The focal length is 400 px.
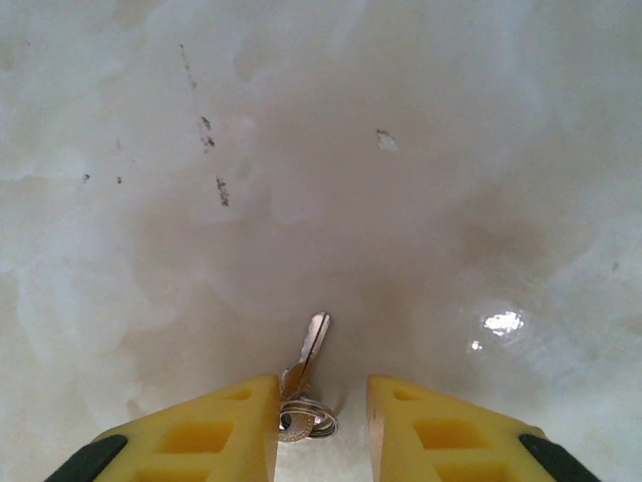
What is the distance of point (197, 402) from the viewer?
7.6 cm

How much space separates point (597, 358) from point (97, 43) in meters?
0.141

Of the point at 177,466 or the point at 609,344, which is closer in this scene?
the point at 177,466

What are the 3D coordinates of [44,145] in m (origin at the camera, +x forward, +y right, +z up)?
(0.094, -0.066, 0.024)

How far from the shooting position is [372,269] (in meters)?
0.095

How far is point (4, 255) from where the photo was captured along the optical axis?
9.8 cm

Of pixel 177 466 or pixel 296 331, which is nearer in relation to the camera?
pixel 177 466

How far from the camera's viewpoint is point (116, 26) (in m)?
0.089

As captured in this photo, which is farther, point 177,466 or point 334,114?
point 334,114

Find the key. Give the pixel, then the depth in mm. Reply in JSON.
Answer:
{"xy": [308, 353], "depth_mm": 98}

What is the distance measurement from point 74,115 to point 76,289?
0.042 meters

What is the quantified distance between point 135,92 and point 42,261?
48 mm

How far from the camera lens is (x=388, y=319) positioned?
0.096 m

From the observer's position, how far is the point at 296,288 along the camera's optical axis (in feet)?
0.316

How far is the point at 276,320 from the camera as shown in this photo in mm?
98

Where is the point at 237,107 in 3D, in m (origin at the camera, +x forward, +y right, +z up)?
(0.091, -0.019, 0.032)

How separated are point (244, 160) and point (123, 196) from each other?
0.031m

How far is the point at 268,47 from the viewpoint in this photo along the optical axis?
89 mm
